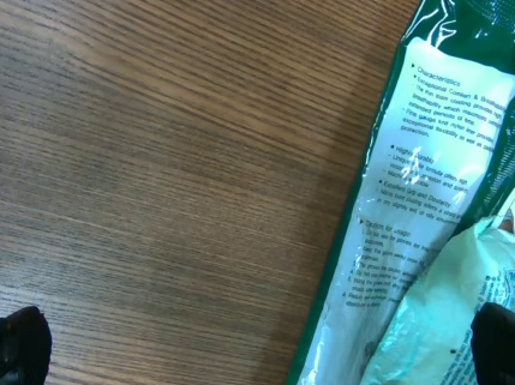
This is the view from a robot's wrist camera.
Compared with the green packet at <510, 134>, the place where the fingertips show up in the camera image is lower.
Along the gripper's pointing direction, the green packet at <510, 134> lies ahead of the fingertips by 9.0cm.
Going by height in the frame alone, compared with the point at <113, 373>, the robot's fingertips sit higher.
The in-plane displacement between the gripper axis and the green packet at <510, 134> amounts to 10.5cm to the right and 2.0cm up.
